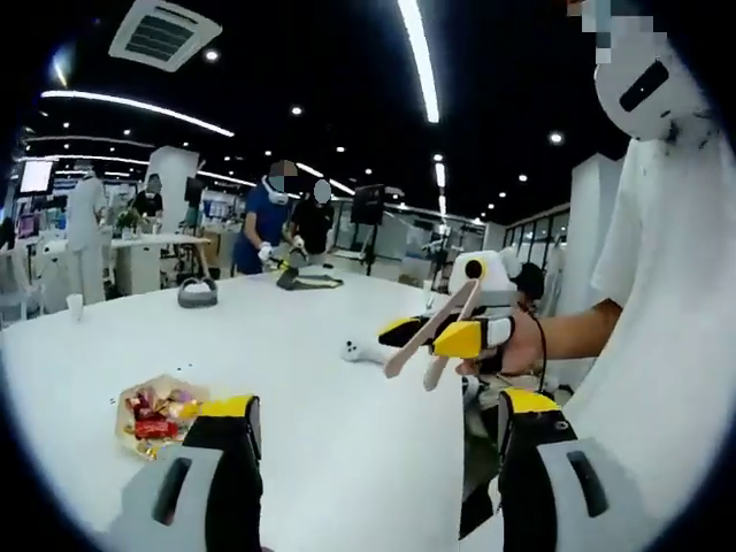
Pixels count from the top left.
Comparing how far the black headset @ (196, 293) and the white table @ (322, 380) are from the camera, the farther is the black headset.
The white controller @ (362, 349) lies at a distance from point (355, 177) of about 5678 mm.
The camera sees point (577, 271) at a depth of 2029 mm.
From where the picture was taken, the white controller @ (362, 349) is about 654 mm away.
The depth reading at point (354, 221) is 2262 mm.
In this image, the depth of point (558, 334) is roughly 263 mm.
